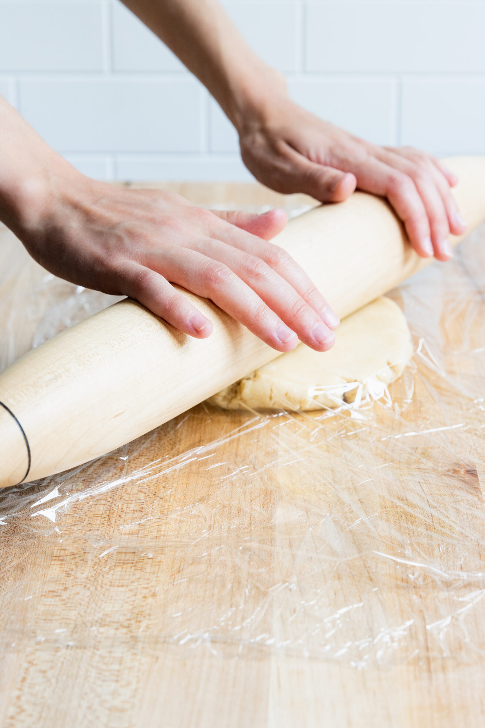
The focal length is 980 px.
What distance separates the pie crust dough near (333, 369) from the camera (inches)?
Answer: approx. 21.7 in
